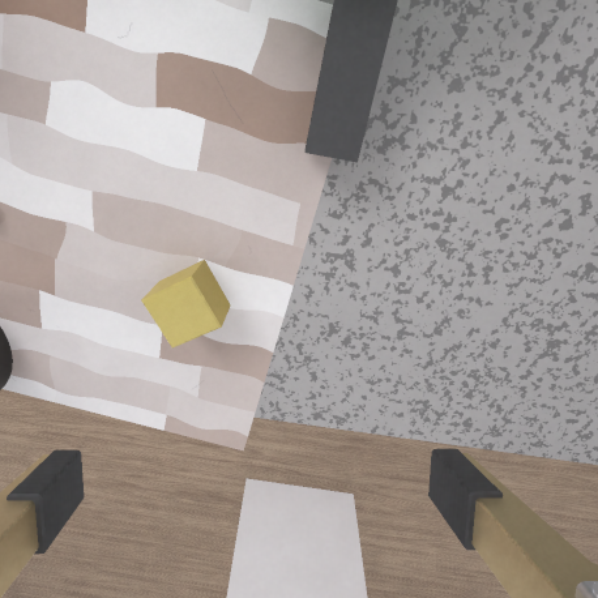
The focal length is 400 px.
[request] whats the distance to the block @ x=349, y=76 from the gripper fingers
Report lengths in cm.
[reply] Roughly 15.4 centimeters.
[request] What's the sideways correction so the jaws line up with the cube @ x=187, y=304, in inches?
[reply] I'd say 1.4 inches left.
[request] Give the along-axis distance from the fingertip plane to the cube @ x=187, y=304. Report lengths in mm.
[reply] Estimated 100 millimeters.
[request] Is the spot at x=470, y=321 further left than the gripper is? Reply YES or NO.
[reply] NO
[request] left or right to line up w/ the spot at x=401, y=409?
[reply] From what I can see, right.
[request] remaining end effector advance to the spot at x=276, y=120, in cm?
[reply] Looks like 10.2 centimeters.
